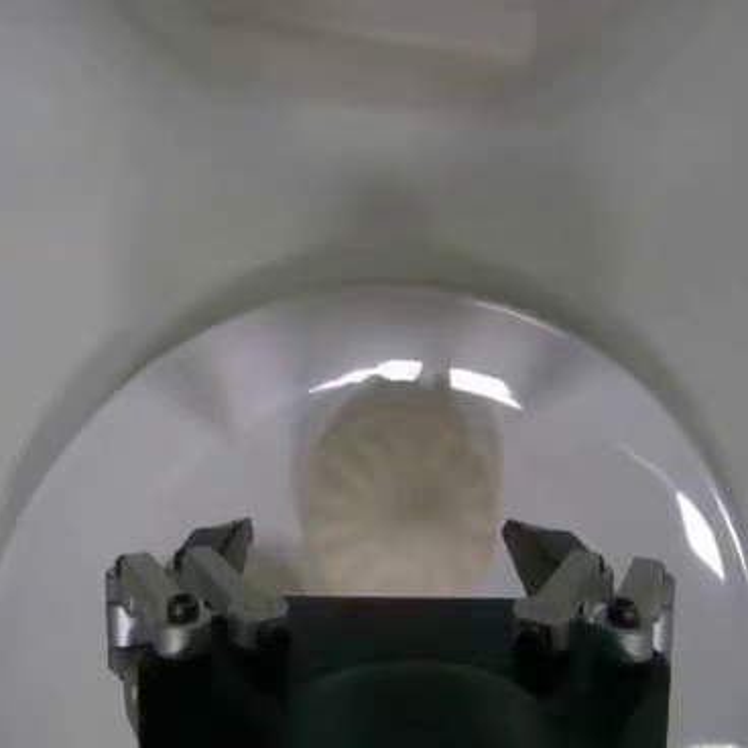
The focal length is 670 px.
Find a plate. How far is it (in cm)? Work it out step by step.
Pixel: (222, 440)
Opposite edges: (21, 517), (734, 517)
Size in pixels = 734 - 21 = 713 px
Actual size ≈ 28.9 cm
Depth = focal length × actual size / size in pixels = 670 × 28.9 / 713 = 27.2 cm
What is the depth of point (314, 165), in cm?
27.7
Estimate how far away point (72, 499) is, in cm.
24.6
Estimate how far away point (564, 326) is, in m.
0.289
